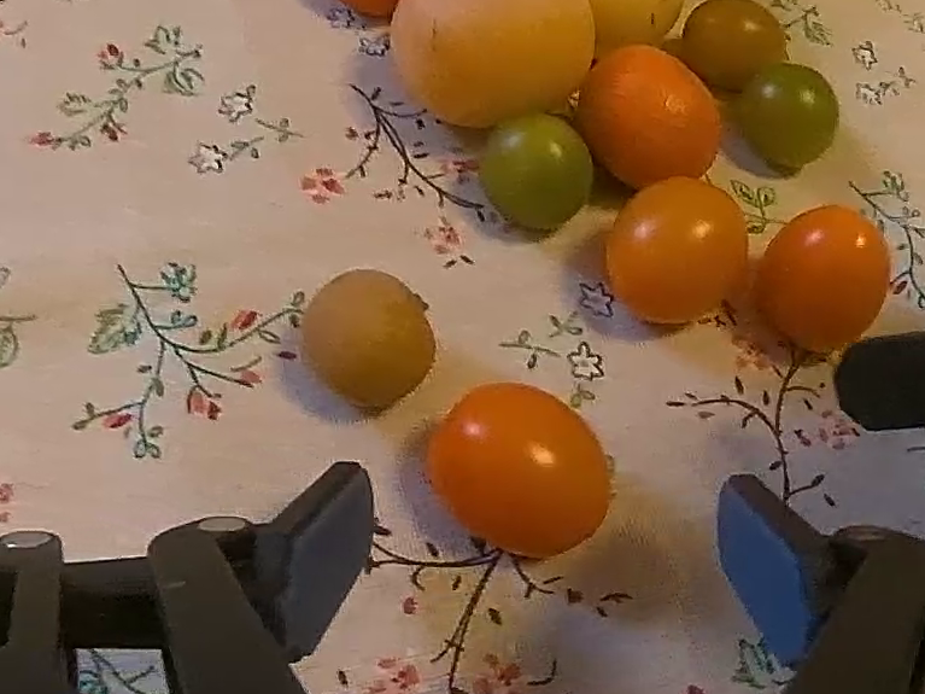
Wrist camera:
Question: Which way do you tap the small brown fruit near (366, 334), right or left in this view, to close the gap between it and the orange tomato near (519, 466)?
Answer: right

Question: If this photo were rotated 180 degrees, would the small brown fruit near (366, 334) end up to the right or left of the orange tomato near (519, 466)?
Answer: right

